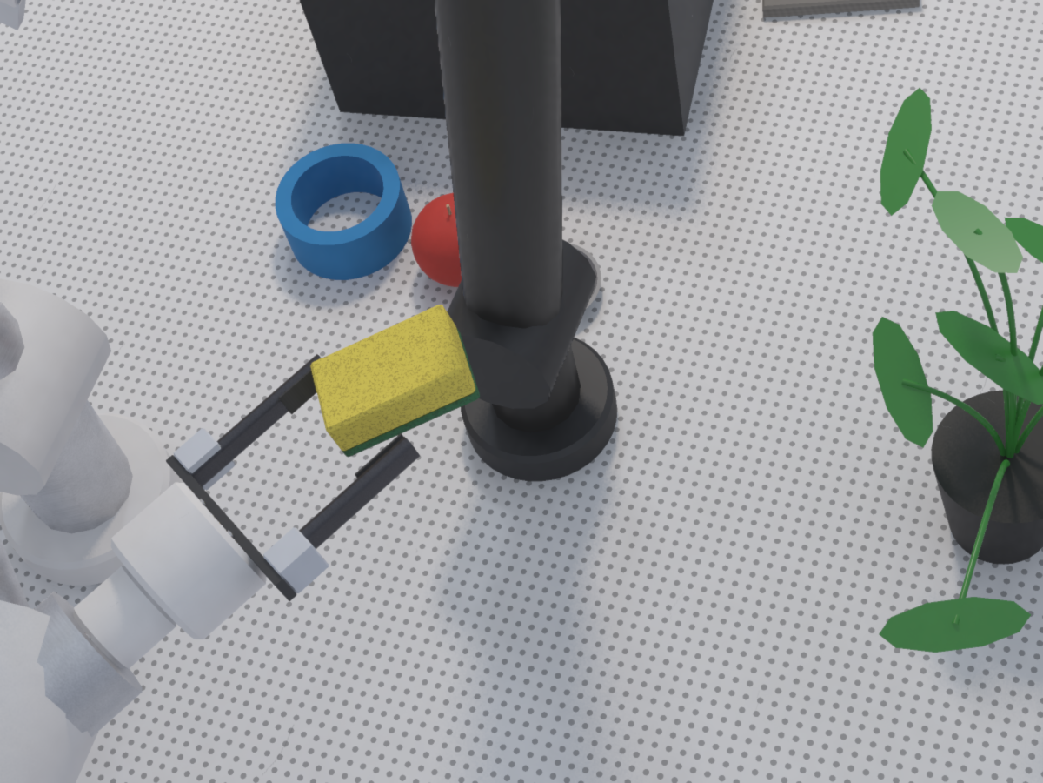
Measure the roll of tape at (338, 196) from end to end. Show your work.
True span ≈ 11.3 cm
Edge pixels: (318, 149), (371, 273)
Span in pixels = sqrt((371 - 318)^2 + (273 - 149)^2) = 135 px
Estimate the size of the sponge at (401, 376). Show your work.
True span ≈ 9.2 cm
Edge pixels: (322, 413), (464, 348)
Span in pixels = sqrt((464 - 322)^2 + (413 - 348)^2) = 156 px
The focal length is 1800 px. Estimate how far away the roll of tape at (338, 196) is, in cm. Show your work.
Depth = focal length * true span / span in pixels = 1800 * 11.3 / 135 = 150.7 cm
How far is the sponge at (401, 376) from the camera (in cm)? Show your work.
Depth = focal length * true span / span in pixels = 1800 * 9.2 / 156 = 106.2 cm
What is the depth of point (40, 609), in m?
1.03
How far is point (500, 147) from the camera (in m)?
1.02
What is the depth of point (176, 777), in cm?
125.1
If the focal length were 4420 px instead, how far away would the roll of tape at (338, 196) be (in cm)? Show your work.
Depth = focal length * true span / span in pixels = 4420 * 11.3 / 135 = 370.0 cm
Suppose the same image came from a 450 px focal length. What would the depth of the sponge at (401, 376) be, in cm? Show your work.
Depth = focal length * true span / span in pixels = 450 * 9.2 / 156 = 26.5 cm
